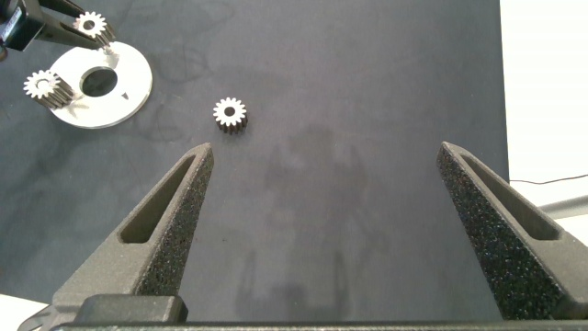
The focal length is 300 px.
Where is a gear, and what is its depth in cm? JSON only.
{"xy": [230, 109], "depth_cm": 39.6}
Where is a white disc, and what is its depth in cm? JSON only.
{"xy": [93, 111], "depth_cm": 39.4}
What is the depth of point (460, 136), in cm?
42.7
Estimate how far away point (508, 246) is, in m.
0.082
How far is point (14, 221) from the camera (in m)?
0.353
